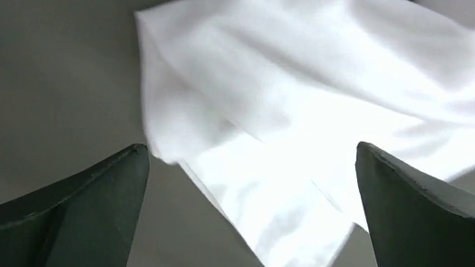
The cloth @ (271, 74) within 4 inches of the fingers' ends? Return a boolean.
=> True
